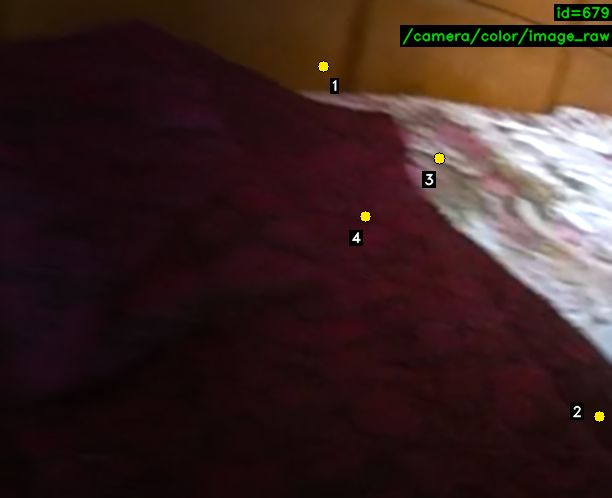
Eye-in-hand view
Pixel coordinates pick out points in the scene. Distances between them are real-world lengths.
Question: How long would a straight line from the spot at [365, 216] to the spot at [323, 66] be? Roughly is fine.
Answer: about 15 in

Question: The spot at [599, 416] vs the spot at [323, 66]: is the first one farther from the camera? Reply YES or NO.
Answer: NO

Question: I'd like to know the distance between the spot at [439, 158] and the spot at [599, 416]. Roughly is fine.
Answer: about 13 in

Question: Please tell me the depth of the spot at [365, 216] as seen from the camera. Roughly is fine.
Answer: about 12 in

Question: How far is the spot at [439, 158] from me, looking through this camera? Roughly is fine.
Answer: about 19 in

